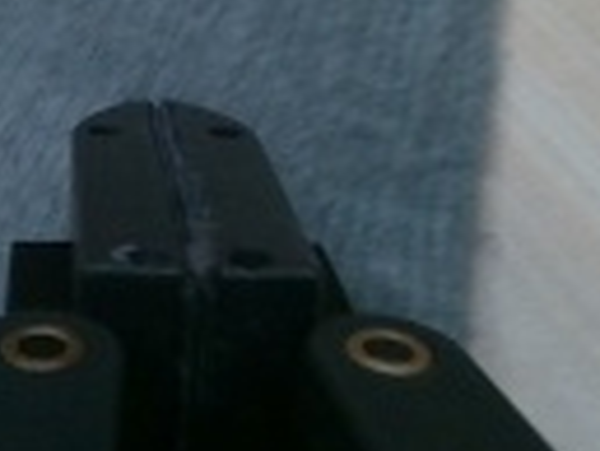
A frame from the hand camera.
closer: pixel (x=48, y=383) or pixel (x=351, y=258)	Pixel (x=48, y=383)
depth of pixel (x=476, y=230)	5.8 in
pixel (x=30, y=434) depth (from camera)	2.4 in
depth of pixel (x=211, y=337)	3.0 in
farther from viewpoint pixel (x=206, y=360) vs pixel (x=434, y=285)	Pixel (x=434, y=285)
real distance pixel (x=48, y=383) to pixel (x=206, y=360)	0.6 in
